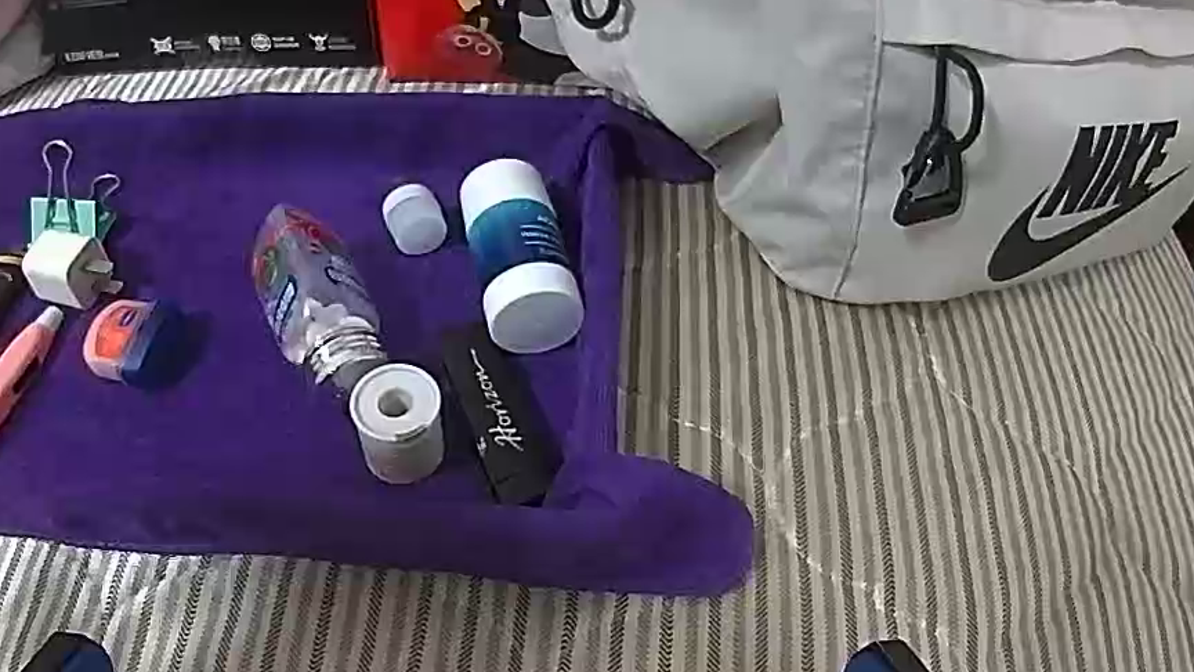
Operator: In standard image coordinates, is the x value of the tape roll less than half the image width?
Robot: Yes.
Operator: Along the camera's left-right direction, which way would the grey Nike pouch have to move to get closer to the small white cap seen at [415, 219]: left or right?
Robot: Left.
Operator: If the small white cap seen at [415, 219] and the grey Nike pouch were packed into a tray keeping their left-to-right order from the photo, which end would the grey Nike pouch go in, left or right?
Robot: Right.
